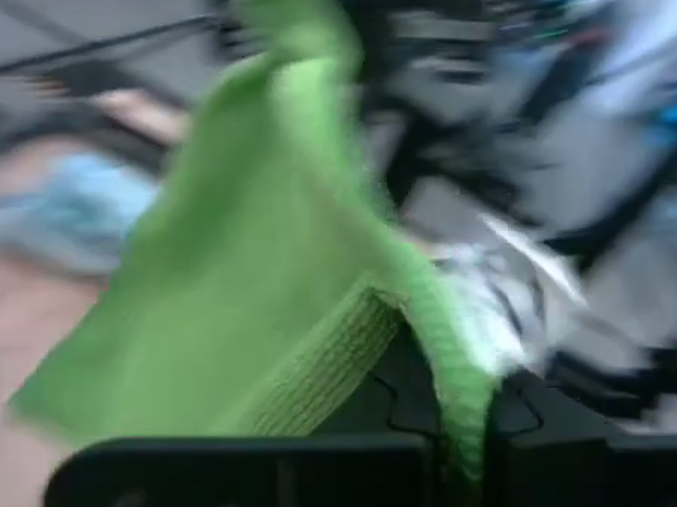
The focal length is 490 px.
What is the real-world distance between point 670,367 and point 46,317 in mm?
831

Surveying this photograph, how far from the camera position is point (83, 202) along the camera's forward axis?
0.536 metres

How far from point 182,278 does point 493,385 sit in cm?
13.5

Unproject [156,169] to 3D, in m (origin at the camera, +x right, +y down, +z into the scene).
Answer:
(-0.256, -0.119, 0.723)

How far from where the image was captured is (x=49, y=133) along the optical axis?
2.299ft

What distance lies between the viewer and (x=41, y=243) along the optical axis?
1.733 feet

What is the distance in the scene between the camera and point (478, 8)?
0.876 ft

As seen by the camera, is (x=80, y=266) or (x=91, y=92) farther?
(x=91, y=92)

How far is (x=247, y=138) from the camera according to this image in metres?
0.177

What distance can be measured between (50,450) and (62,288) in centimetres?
17.8

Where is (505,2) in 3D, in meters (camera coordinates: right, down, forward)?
(0.094, -0.143, 0.267)

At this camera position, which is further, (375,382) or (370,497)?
(375,382)

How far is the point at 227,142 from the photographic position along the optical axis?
6.96 inches

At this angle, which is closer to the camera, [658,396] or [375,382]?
[375,382]

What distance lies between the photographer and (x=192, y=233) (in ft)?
0.588

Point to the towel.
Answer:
(451, 373)

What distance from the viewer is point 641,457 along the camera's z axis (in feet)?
0.108

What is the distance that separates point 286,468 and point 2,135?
74.8cm
